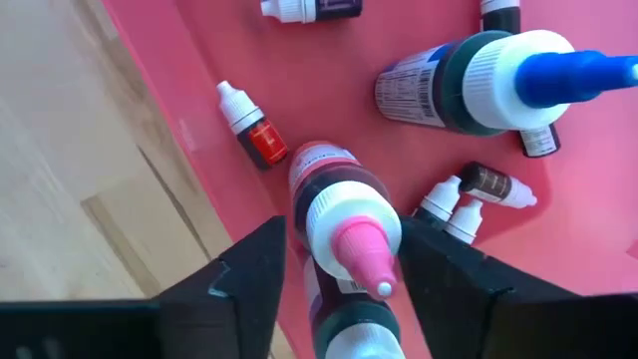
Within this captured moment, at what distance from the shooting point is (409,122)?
15.4 centimetres

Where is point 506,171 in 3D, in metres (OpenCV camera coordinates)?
(0.117, -0.005, 0.200)

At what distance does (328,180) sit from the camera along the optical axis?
0.10 meters

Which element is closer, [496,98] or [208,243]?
[496,98]

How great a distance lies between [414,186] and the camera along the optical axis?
0.20 metres

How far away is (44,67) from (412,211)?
21.3cm

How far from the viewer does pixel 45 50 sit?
16.0 cm

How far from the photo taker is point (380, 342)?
0.10m

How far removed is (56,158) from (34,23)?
0.217 feet

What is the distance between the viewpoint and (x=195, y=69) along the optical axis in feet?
0.56

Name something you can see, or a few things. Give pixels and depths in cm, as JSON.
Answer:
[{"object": "dark red bottle", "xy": [334, 179], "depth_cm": 10.3}, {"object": "blue nozzle", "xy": [560, 79], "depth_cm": 7.6}]

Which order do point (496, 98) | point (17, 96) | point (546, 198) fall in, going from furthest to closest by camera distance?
point (546, 198), point (17, 96), point (496, 98)

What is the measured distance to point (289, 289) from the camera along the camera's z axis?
0.649 feet

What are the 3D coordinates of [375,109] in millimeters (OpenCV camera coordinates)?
(32, -40, 183)

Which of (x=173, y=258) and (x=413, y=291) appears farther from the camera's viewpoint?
(x=173, y=258)

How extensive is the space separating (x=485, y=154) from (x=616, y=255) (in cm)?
13.0

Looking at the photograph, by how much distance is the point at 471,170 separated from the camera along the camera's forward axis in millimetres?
185

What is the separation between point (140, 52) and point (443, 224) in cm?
18.8
